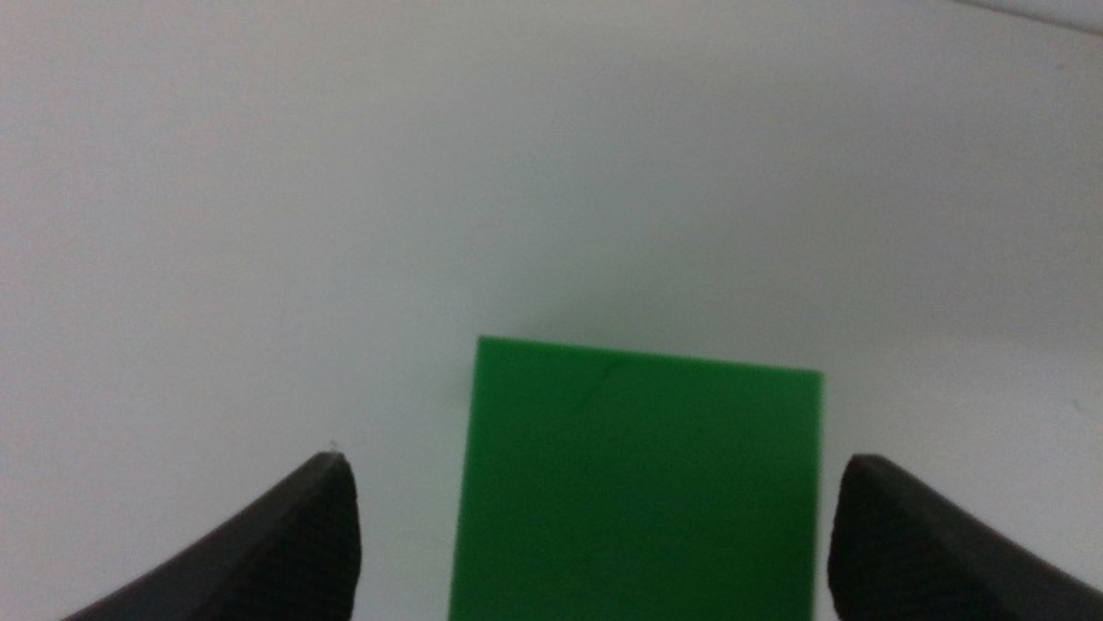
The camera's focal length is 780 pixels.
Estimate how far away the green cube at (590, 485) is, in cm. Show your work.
Real span ~ 5.4 cm
Edges: (464, 478), (815, 498)
Span in the image = sqrt((815 - 464)**2 + (498 - 478)**2) = 352 px
Depth = focal length * real span / span in the image = 780 * 5.4 / 352 = 12.0 cm
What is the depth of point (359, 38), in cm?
15.7
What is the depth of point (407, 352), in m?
0.15
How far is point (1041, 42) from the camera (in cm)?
17.6
